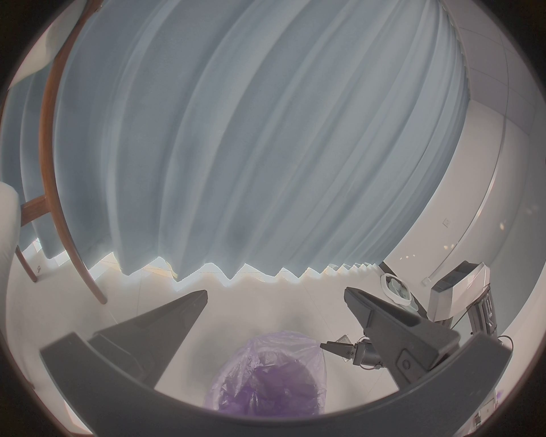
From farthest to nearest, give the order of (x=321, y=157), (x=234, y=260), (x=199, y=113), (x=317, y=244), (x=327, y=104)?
(x=317, y=244), (x=234, y=260), (x=321, y=157), (x=327, y=104), (x=199, y=113)

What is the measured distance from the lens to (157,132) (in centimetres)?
24.9

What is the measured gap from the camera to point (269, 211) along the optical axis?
1.450 ft

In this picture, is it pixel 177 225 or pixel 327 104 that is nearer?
pixel 327 104

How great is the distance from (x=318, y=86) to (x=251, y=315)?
0.795 m

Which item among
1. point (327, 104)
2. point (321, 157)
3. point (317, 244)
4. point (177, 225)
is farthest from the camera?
point (317, 244)

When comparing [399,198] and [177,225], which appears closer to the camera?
[177,225]

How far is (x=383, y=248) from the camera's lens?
1.218 meters

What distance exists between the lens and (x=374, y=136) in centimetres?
43.9

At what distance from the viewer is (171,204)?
1.172 ft

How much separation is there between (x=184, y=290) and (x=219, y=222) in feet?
1.022

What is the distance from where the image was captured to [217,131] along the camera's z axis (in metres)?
0.264

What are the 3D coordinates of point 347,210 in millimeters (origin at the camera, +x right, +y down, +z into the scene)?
(331, -37, 623)

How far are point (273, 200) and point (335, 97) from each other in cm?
32.3

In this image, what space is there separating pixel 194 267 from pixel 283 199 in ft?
1.401

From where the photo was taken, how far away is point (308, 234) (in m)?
0.627

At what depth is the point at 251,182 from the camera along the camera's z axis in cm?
42.3

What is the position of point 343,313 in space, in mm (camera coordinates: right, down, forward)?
(405, 550, 715)

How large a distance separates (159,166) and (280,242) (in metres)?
0.502

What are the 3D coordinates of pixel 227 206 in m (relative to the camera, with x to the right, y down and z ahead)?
(-0.148, -0.038, 0.461)

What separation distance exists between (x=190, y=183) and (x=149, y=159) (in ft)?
0.406

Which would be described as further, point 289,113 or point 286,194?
point 286,194

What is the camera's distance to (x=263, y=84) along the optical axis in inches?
10.01
